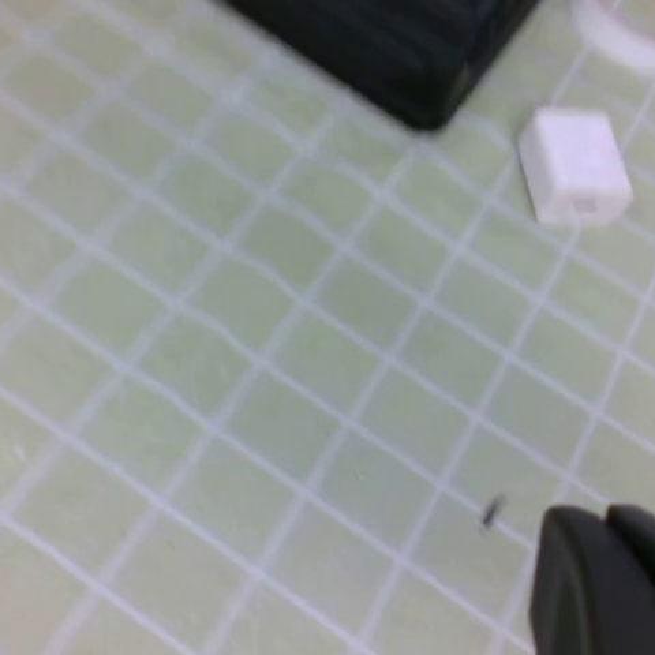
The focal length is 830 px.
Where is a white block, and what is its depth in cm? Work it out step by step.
Position in the image: (568, 150)
Edges: (557, 108), (590, 223)
Size in the image = sqrt((590 - 557)^2 + (223 - 108)^2) = 120 px
Actual size ≈ 6.6 cm
Distance from the camera = focal length * actual size / size in the image = 830 * 6.6 / 120 = 45.6 cm
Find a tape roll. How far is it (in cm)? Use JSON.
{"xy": [637, 51], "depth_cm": 52.7}
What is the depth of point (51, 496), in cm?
33.5
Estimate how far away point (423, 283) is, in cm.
42.2
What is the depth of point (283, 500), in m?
0.35
